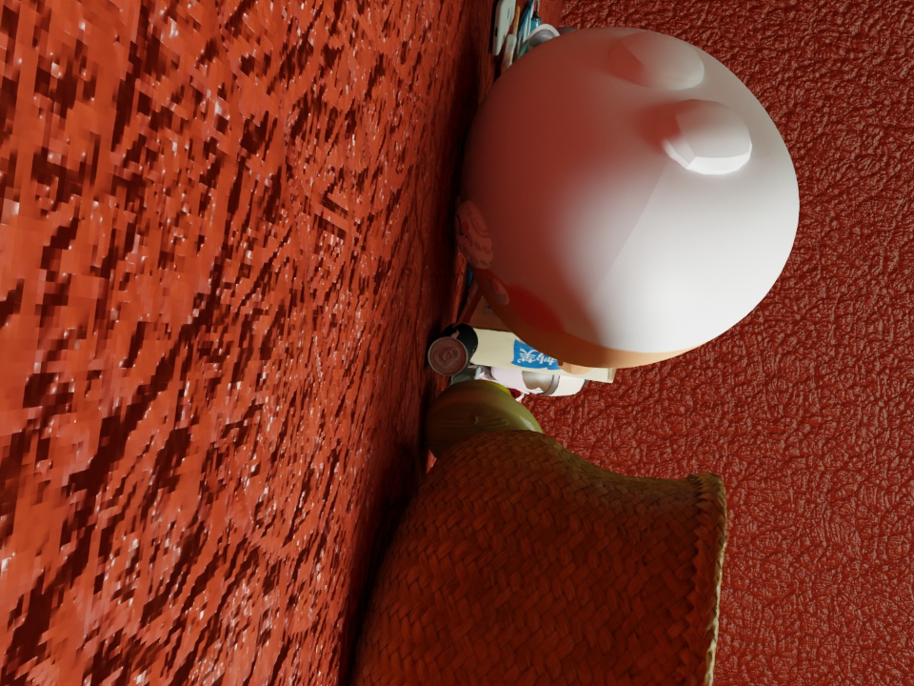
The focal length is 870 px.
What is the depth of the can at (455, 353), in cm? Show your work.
Edges: (452, 325), (452, 377)
True span ≈ 4.0 cm
Apparent span = 377 - 325 = 52 px
Distance = focal length · true span / apparent span = 870 · 4.0 / 52 = 66.9 cm
